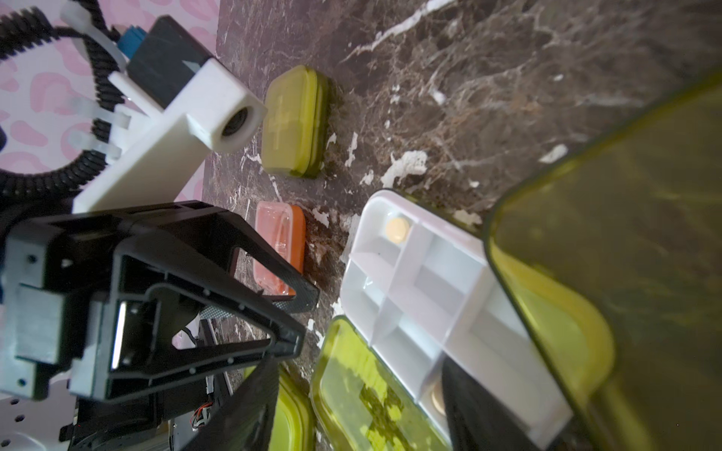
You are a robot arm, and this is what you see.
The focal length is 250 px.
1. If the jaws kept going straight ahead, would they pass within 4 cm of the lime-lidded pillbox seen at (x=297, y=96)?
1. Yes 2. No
2.
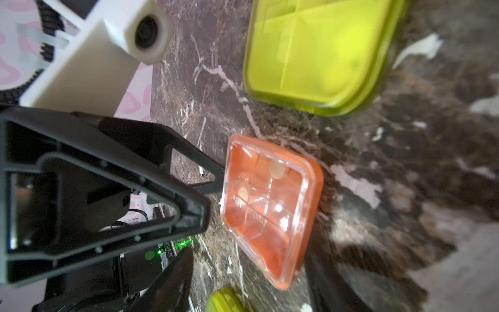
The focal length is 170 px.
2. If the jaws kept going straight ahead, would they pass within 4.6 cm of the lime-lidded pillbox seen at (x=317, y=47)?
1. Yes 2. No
2.
